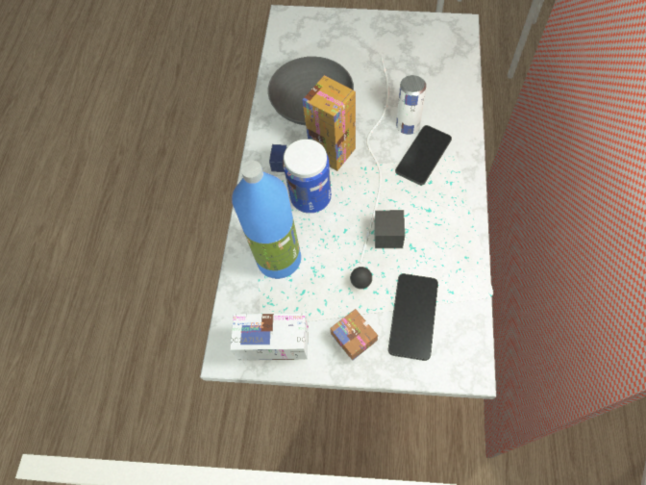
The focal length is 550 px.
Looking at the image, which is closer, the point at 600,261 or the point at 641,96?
the point at 641,96

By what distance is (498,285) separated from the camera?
1.725 m

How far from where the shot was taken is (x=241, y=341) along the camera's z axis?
93.6 centimetres

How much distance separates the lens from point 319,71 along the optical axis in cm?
126.1

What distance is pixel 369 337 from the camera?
95.9 cm

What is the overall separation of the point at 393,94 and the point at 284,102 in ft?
0.822

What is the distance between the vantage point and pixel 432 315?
100.1 centimetres

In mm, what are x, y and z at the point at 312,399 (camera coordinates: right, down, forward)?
(-34, 539, 1882)

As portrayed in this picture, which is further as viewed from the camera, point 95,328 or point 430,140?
point 95,328

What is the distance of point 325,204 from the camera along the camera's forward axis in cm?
110.7

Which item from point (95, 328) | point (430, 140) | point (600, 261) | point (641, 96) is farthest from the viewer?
point (95, 328)

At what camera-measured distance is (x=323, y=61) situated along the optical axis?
1246 mm

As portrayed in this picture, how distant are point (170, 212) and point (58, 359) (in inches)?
26.46

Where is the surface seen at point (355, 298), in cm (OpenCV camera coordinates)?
(6.1, 10.6, 103.3)

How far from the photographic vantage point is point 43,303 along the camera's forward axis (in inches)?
82.67

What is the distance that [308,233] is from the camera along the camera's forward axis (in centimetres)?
110.0

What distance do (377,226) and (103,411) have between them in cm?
136.0

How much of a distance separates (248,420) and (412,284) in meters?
1.071

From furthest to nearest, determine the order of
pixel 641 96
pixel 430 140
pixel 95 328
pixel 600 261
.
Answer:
pixel 95 328, pixel 430 140, pixel 600 261, pixel 641 96

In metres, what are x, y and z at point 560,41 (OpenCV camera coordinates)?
(0.553, -0.467, 1.241)

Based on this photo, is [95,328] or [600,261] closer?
[600,261]

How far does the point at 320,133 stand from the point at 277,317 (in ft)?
1.223

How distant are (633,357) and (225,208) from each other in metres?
1.699
